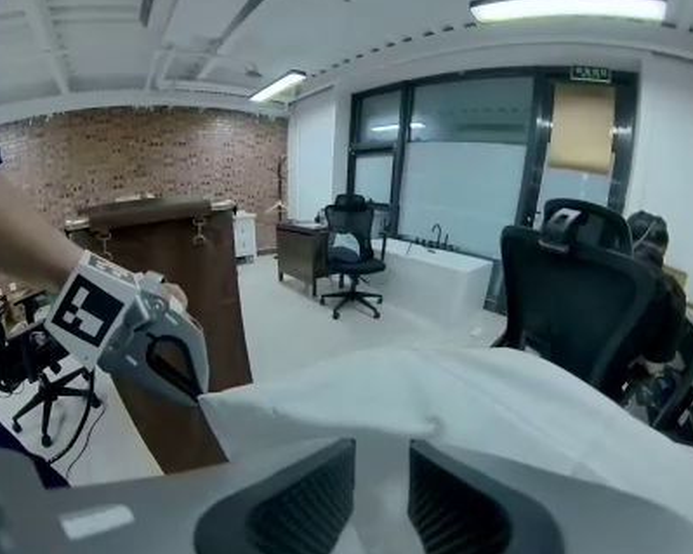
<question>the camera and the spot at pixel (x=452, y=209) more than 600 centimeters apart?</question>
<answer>No.</answer>
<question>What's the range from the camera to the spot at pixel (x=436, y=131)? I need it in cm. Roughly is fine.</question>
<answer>286 centimeters.</answer>
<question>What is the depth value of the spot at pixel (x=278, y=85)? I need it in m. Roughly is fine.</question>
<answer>2.91 meters.</answer>
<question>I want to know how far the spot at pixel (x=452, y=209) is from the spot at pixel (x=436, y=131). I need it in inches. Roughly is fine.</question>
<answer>39 inches.</answer>
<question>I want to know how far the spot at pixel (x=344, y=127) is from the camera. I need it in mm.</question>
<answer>3747 millimeters.</answer>
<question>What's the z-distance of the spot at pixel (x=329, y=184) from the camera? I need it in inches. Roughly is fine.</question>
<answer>154 inches.</answer>
